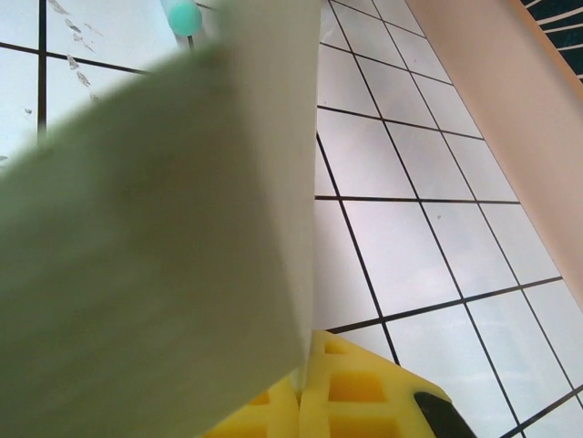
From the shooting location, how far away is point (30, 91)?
0.20 meters

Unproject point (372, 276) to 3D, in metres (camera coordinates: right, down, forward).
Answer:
(0.061, 0.040, 0.270)

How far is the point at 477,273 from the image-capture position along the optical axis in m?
0.34

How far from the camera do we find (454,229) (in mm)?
353

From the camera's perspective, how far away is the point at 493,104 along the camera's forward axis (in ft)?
1.69

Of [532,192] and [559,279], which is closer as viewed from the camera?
[559,279]

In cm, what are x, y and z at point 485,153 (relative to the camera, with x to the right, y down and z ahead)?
(25.6, -9.1, 47.1)

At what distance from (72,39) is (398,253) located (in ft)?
0.93

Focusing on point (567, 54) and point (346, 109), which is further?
point (567, 54)

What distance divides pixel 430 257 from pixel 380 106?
0.18 metres

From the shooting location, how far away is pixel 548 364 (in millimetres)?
326

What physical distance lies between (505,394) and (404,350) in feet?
0.34

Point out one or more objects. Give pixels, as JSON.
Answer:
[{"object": "paper box", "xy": [155, 237]}]

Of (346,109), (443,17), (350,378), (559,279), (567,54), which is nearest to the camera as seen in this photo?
(350,378)

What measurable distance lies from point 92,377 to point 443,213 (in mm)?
359

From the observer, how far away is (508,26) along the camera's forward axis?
49.9 cm

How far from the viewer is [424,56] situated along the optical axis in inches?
20.76

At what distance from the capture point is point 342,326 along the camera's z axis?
0.777 ft
